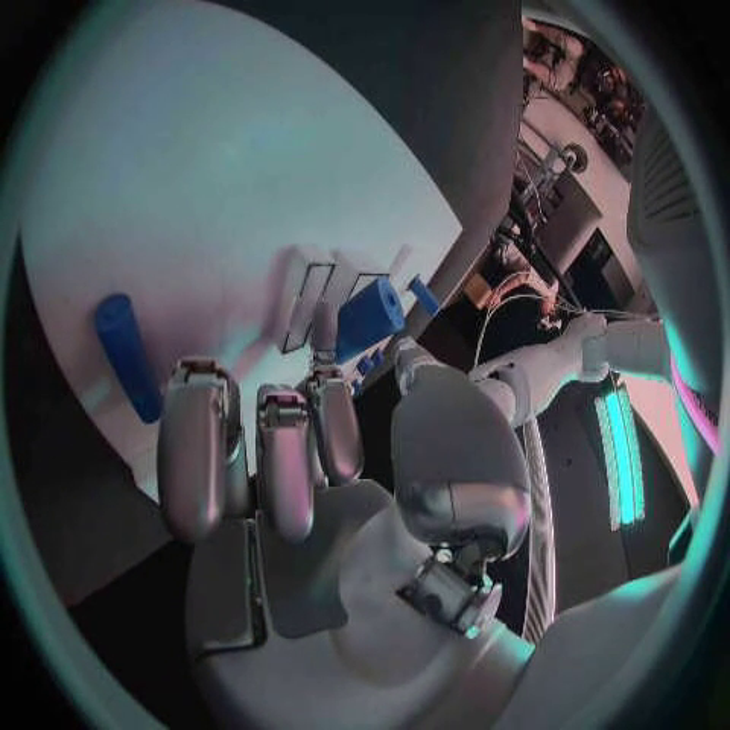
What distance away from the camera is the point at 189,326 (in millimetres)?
73

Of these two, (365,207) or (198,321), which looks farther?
(365,207)

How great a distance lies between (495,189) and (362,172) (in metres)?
0.314

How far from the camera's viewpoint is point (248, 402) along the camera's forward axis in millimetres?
146

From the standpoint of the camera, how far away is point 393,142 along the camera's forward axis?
0.279 feet

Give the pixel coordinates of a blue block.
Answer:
[370,321]

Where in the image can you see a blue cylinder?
[125, 359]

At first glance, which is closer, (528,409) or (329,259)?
(329,259)

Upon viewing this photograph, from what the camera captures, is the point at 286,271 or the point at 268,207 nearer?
the point at 268,207

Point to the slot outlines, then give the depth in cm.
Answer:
(312, 297), 10.9 cm

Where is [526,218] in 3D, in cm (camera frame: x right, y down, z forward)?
(54.7, -38.0, 47.0)

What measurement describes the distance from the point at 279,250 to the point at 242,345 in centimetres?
5.0

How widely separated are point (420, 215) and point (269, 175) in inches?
5.33

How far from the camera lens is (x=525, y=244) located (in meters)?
0.533

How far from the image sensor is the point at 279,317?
0.381ft

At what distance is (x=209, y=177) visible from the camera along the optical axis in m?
0.045

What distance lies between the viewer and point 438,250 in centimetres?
23.9

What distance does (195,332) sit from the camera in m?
0.077

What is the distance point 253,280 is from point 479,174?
0.851 ft

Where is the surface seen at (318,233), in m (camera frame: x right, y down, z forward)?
(-0.021, -0.055, 0.098)
